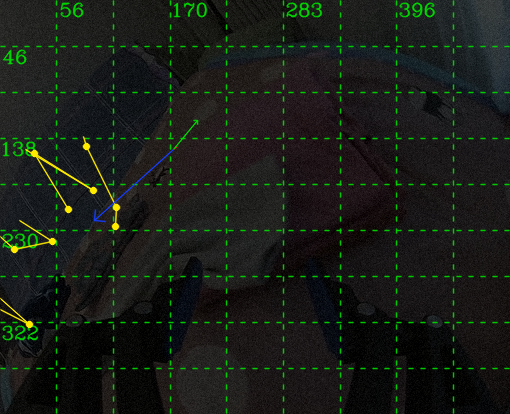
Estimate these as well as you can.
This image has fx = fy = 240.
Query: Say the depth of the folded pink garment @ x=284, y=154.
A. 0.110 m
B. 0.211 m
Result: B.
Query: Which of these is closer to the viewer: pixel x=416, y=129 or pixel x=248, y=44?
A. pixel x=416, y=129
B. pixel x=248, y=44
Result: A.
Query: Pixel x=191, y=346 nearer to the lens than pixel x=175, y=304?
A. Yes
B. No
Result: B.
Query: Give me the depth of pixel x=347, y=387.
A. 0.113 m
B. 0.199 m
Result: A.
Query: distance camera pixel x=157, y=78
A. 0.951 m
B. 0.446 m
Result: A.
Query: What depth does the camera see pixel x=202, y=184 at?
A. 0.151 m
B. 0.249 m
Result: B.
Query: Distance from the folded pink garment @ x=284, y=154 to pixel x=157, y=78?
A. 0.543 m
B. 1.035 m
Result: B.
